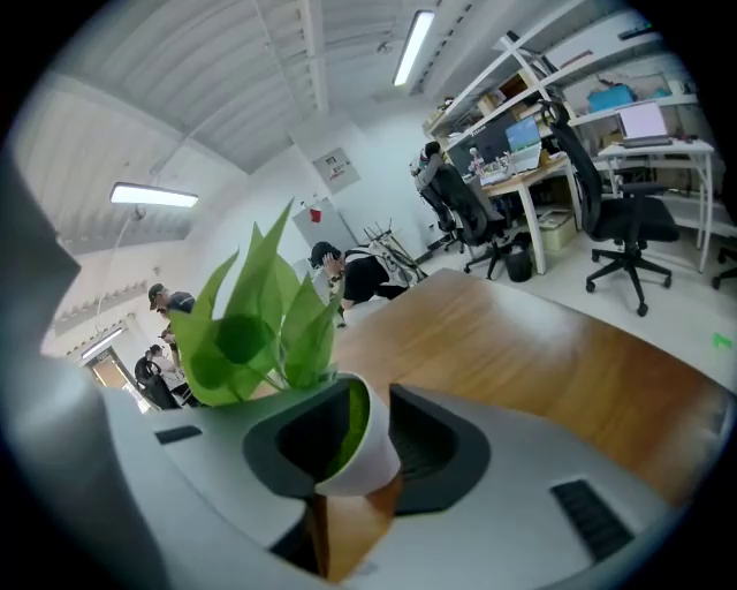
the spot at pixel 240,229 z distance from camera (m): 2.40
sensor-to-spot at pixel 403,179 distance (m): 2.42
estimated 3D distance, the spot at pixel 336,163 to the spot at pixel 282,156 (m): 0.96
point-to-point distance the spot at pixel 461,153–the spot at pixel 403,179 (m): 1.09
the spot at pixel 336,163 distance to camera (m): 2.20
Distance (the spot at pixel 358,160, the spot at pixel 458,150) (m): 1.65
the spot at pixel 358,160 camera range (m): 2.24
